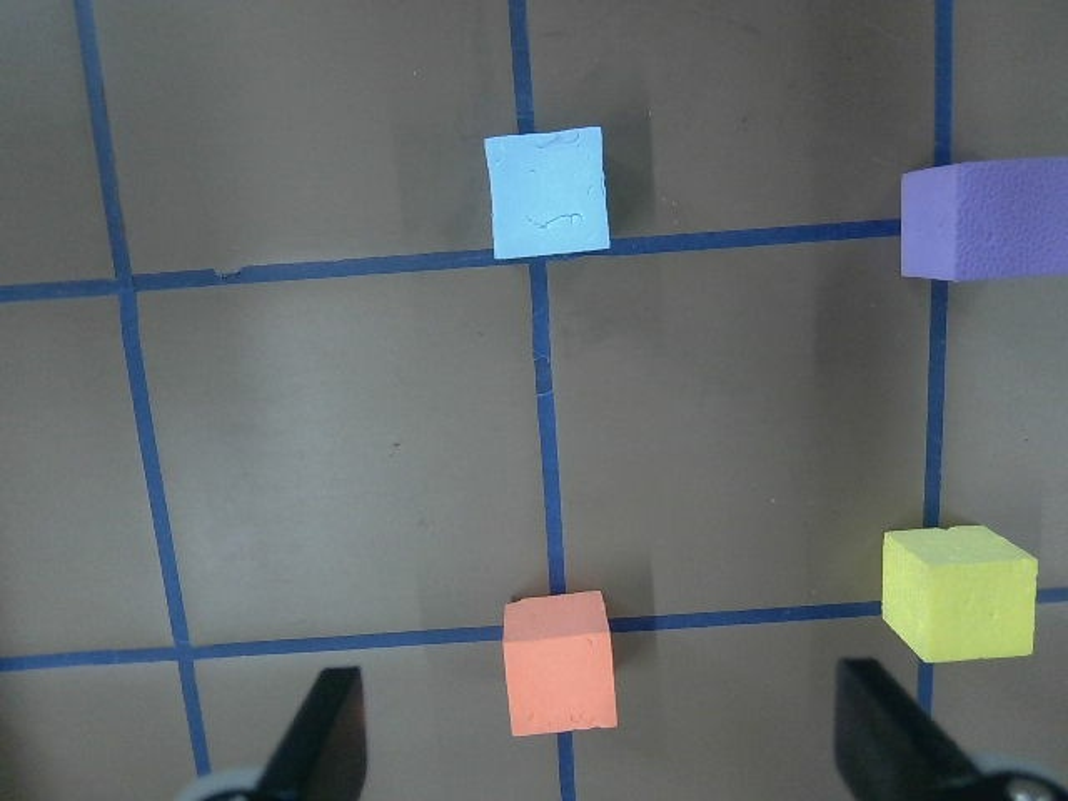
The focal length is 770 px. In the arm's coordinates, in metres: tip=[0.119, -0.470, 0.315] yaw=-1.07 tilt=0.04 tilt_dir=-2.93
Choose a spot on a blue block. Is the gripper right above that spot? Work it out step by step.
Blue block: pixel (546, 176)
Spot straight below the gripper: (564, 428)
Offset right in the picture ≈ -0.008 m
Offset up in the picture ≈ 0.141 m
Picture right, in the arm's axes = (cos(yaw), sin(yaw)) = (cos(-1.07), sin(-1.07)) = (0.480, -0.877)
Picture up, in the arm's axes = (-sin(yaw), cos(yaw)) = (0.877, 0.480)
Move = offset right * picture right + offset up * picture up = -0.008 * (0.480, -0.877) + 0.141 * (0.877, 0.480) = (0.120, 0.075) m
Goal = tip + move = (0.119, -0.470) + (0.120, 0.075) = (0.239, -0.395) m
Distance to move = sqrt(0.120^2 + 0.075^2) = 0.142 m
Lined up (within 0.02 m)? 0.142 >= 0.02, so no
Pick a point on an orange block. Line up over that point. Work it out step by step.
Orange block: pixel (558, 641)
Spot straight below the gripper: (564, 428)
Offset right in the picture ≈ -0.007 m
Offset up in the picture ≈ -0.113 m
Picture right, in the arm's axes = (cos(yaw), sin(yaw)) = (cos(-1.07), sin(-1.07)) = (0.480, -0.877)
Picture up, in the arm's axes = (-sin(yaw), cos(yaw)) = (0.877, 0.480)
Move = offset right * picture right + offset up * picture up = -0.007 * (0.480, -0.877) + (-0.113) * (0.877, 0.480) = (-0.102, -0.048) m
Goal = tip + move = (0.119, -0.470) + (-0.102, -0.048) = (0.017, -0.518) m
Distance to move = sqrt((-0.102)^2 + (-0.048)^2) = 0.113 m
Lined up already (within 0.02 m)? 0.113 >= 0.02, so no
